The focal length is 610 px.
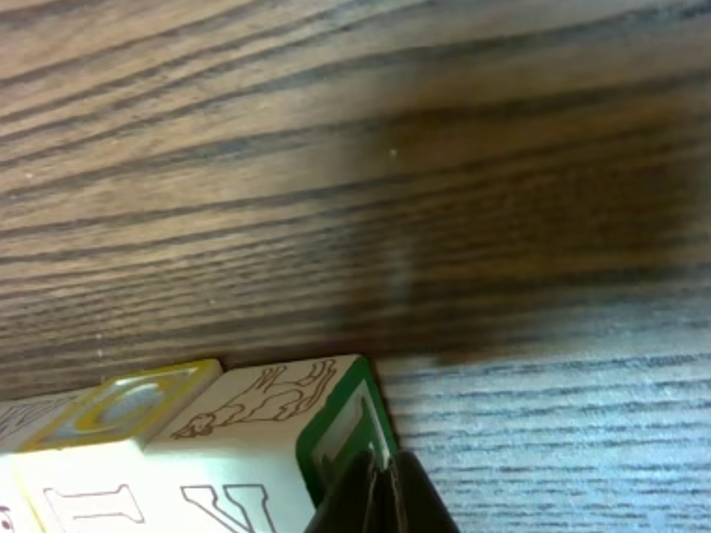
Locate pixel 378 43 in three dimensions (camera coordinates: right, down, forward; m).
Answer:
(0.004, -0.036, 0.096)

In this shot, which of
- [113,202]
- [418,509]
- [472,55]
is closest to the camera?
[418,509]

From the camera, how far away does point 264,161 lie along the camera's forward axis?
4.30 inches

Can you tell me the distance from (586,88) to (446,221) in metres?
0.030

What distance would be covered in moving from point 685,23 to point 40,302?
0.441ft

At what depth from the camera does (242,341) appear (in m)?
0.123

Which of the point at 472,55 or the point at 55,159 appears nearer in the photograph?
the point at 472,55

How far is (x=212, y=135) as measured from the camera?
0.362ft

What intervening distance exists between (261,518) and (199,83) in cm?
7.4

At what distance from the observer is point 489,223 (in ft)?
0.329

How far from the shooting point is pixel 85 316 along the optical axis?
0.438ft

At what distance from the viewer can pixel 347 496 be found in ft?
0.249

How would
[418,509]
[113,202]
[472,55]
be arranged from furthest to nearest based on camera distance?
[113,202] > [472,55] > [418,509]

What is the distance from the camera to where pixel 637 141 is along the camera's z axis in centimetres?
9.0

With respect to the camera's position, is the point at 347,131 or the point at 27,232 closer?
the point at 347,131

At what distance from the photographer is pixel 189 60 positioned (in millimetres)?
107

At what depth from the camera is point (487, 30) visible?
91 mm

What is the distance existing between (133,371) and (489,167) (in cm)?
8.8

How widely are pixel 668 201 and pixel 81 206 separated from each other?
4.28 inches

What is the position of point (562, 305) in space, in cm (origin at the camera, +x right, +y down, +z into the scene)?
(3.5, 0.7, 10.1)

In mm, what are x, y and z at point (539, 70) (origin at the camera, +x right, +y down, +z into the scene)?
(28, -30, 91)

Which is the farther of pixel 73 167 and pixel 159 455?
pixel 73 167

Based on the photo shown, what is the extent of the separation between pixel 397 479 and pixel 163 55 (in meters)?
0.082
